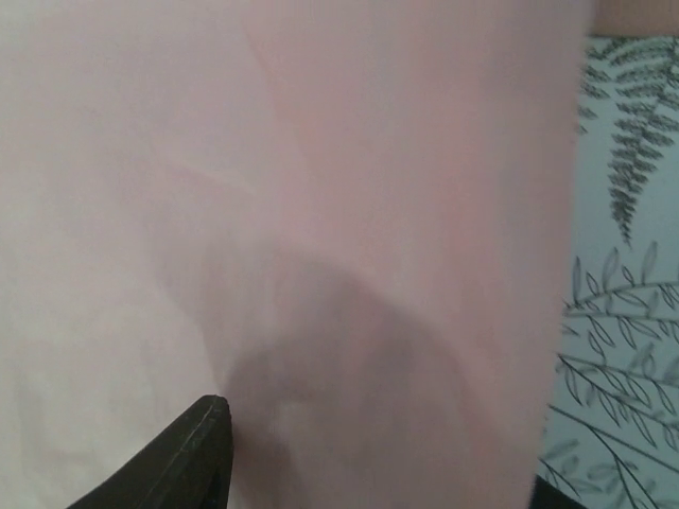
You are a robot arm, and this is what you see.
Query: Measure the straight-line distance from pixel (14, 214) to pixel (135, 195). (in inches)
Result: about 1.5 inches
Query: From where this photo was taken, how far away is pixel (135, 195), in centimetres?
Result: about 12.1 centimetres
